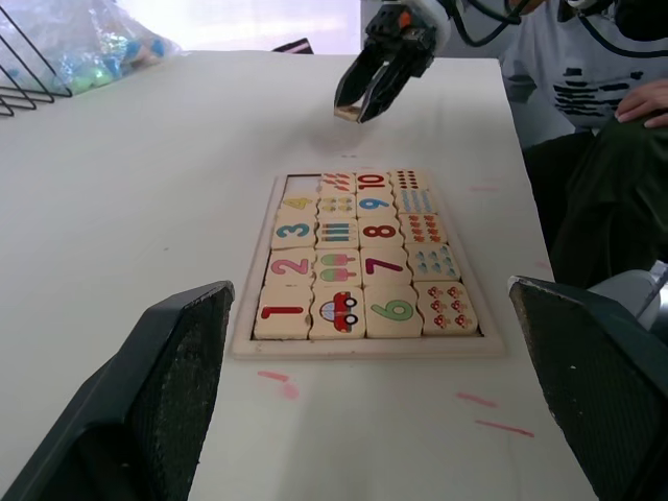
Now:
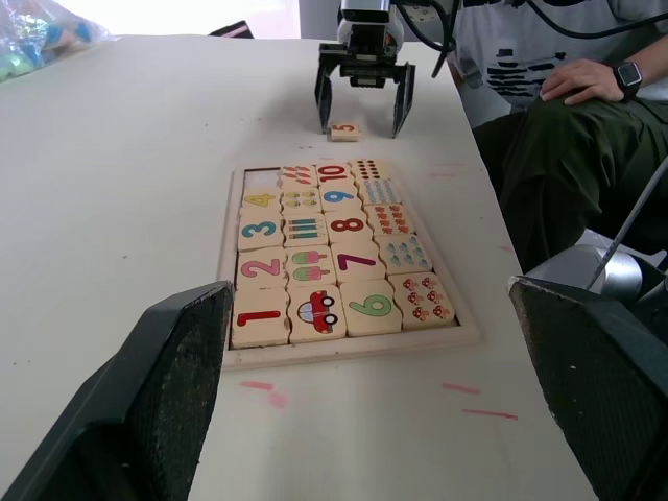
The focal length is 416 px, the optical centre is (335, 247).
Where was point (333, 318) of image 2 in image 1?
[353, 319]
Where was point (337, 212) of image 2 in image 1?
[371, 218]
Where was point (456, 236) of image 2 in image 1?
[490, 249]
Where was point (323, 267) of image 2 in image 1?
[350, 270]
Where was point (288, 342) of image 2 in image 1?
[307, 338]
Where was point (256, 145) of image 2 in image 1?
[301, 153]
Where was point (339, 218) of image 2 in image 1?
[372, 224]
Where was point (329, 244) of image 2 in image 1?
[359, 248]
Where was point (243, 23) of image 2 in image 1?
[305, 40]
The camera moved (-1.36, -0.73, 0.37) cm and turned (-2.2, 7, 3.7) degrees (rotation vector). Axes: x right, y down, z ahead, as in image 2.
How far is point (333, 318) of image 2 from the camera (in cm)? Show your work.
Same point in image 1: (353, 319)
Lens distortion: small
With the camera's turn undone = (353, 319) rotated by (2.2, -7, -3.7) degrees = (306, 303)
Shift in x = 306 − 333 = -27 px
Pixels from centre = 306 − 335 = -29 px
Depth = (focal length × move right − pixels from centre × move ahead) ÷ shift = (416 × (-1.36) − (-29) × 0.37) ÷ (-27) = (-565.76 − (-10.73)) ÷ (-27) = -555.03 ÷ (-27) = 20.6 cm
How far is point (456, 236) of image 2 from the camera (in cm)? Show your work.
Same point in image 1: (490, 249)
Lens distortion: small
With the camera's turn undone = (490, 249) rotated by (2.2, -7, -3.7) degrees = (434, 225)
Shift in x = 434 − 456 = -22 px
Pixels from centre = 434 − 335 = 99 px
Depth = (focal length × move right − pixels from centre × move ahead) ÷ shift = (416 × (-1.36) − 99 × 0.37) ÷ (-22) = (-565.76 − 36.63) ÷ (-22) = -602.39 ÷ (-22) = 27.4 cm
